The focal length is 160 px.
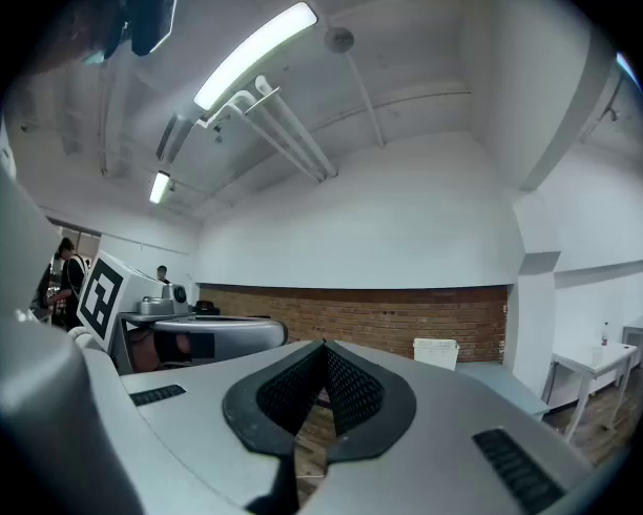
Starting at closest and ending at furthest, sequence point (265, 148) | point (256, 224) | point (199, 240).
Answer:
point (265, 148) < point (256, 224) < point (199, 240)

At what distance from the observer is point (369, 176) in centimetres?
159.3

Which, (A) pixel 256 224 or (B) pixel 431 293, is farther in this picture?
(A) pixel 256 224

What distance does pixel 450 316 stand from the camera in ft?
3.558

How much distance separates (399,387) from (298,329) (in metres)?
1.948

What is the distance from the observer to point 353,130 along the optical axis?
4.892 feet

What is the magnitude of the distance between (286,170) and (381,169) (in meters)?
1.351

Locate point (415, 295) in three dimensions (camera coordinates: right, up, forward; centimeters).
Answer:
(84.8, -34.2, 127.6)

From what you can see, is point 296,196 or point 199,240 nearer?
point 296,196

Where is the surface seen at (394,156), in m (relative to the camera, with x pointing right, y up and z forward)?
(0.800, 1.130, 1.495)

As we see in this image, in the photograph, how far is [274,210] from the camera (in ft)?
7.300

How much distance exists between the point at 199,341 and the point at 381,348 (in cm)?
159.9

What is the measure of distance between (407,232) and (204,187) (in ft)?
11.004

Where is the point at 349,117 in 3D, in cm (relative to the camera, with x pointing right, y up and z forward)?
(28.2, 146.7, 133.4)

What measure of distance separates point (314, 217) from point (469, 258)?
5.228 ft

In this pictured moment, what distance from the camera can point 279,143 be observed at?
1551mm

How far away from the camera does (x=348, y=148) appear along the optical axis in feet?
5.701

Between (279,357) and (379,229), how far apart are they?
1.498m

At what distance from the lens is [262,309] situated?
7.087ft

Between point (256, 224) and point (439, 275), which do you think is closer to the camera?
point (439, 275)

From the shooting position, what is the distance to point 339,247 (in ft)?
5.228

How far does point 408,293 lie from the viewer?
4.303ft

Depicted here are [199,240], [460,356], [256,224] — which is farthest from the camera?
[199,240]
